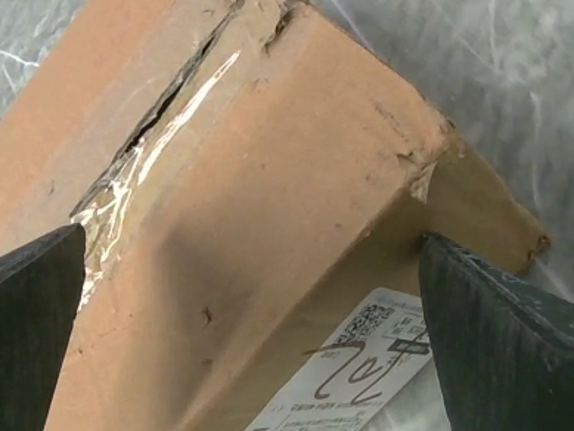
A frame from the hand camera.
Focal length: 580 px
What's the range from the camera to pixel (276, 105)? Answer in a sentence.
From the lens, pixel (276, 105) is about 148 mm away.
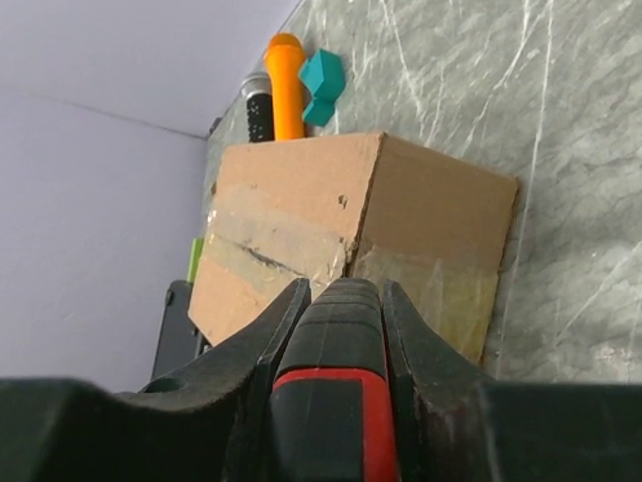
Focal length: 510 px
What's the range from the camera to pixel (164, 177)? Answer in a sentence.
From the lens, pixel (164, 177) is about 967 mm away.
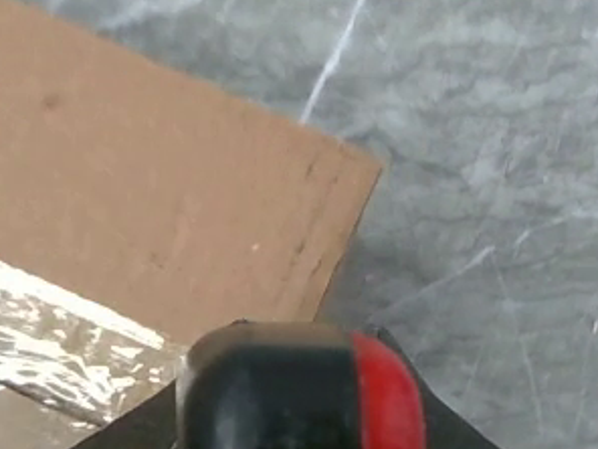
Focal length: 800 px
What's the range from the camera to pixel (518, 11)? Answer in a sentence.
From the lens, pixel (518, 11) is about 310 mm away.
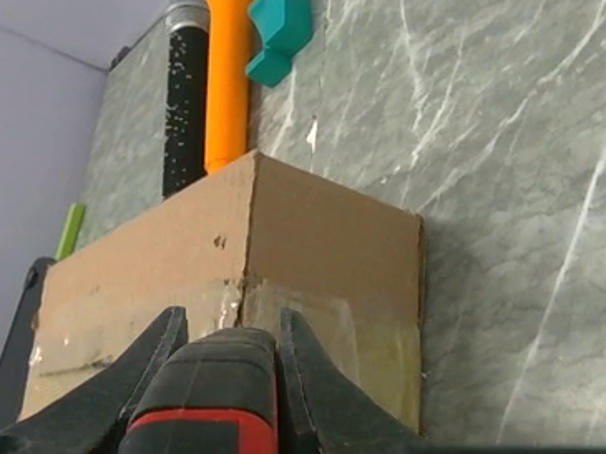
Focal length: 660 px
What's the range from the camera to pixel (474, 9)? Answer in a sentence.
From the lens, pixel (474, 9) is about 357 mm away.
